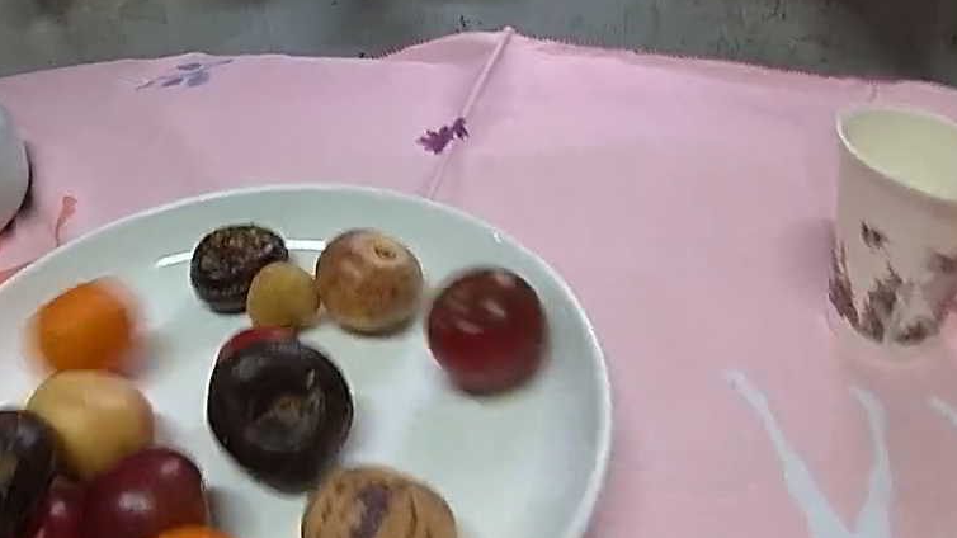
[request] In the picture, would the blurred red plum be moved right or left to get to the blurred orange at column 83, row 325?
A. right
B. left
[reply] B.
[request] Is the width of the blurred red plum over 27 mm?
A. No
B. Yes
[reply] B.
